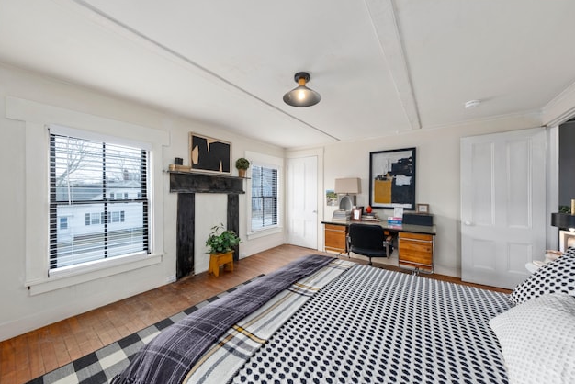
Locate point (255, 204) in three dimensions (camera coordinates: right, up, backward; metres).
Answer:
(-0.68, -0.26, -4.54)

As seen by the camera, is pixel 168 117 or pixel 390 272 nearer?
pixel 390 272

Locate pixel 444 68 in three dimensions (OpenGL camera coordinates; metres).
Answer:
(1.38, 1.09, -1.85)

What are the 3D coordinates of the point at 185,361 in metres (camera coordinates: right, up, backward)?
(-0.45, -0.74, -0.93)

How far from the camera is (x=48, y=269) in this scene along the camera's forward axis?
2.09 meters

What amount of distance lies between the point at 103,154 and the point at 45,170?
1.66 feet

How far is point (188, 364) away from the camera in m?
0.91

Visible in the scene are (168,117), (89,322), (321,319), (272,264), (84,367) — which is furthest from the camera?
(272,264)

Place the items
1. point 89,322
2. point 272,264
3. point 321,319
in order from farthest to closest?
point 272,264 > point 89,322 > point 321,319

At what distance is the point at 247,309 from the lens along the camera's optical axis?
1291mm

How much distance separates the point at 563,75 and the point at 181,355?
145 inches

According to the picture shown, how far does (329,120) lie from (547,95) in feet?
8.03

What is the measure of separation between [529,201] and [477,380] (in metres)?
3.23

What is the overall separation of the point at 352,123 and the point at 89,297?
4016 mm

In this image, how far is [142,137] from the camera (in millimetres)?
2741

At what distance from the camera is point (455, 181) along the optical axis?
3325 mm

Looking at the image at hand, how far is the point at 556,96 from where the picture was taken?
235 centimetres

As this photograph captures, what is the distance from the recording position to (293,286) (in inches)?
65.4

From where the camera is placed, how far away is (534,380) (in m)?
0.71

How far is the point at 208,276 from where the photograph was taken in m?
3.26

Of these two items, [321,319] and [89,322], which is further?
[89,322]

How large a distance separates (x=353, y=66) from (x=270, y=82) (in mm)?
790
